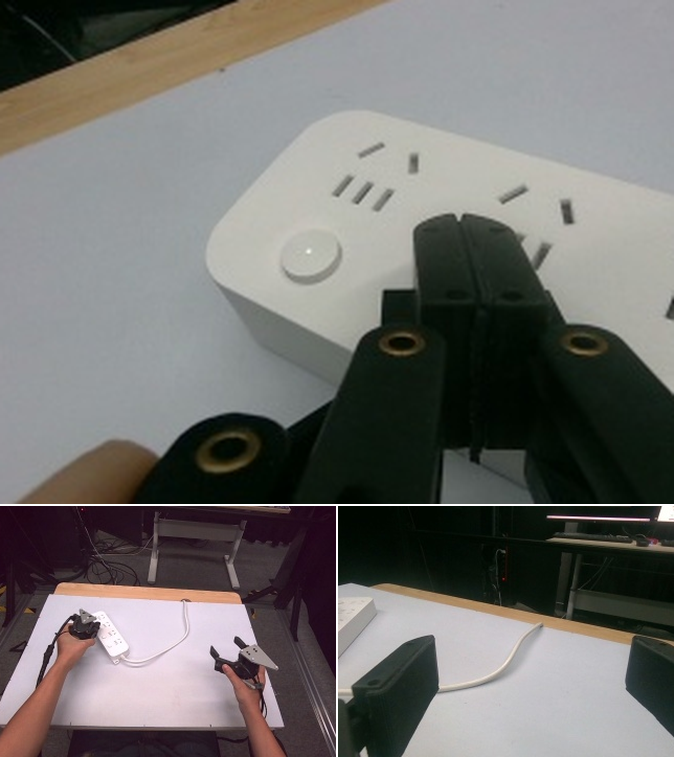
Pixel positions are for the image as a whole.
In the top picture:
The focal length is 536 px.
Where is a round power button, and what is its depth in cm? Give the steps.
Position in the image: (308, 254)
Edge pixels: (283, 270), (338, 243)
Size in the image = √((338 − 283)² + (270 − 243)²) = 61 px
Physical size ≈ 1.5 cm
Distance from the camera = focal length × physical size ÷ size in the image = 536 × 1.5 ÷ 61 = 13.2 cm
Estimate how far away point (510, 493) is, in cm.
12.3
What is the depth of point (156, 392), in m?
0.15
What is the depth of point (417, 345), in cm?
7.6
